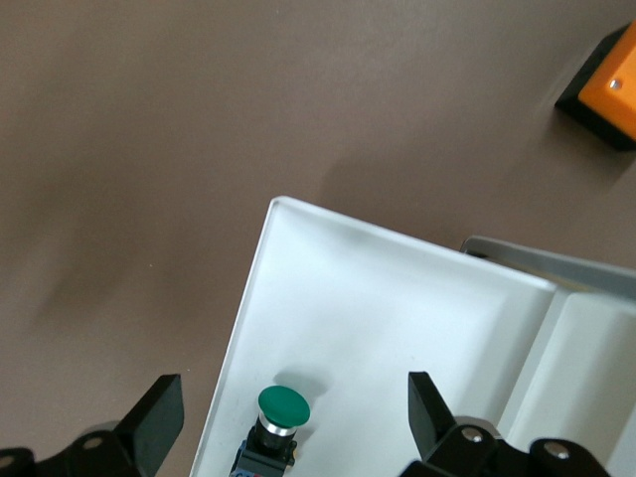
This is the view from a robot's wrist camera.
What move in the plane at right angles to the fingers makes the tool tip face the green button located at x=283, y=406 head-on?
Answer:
0.014 m to the left; 0.068 m down
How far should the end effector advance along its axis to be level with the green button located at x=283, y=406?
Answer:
about 0.096 m
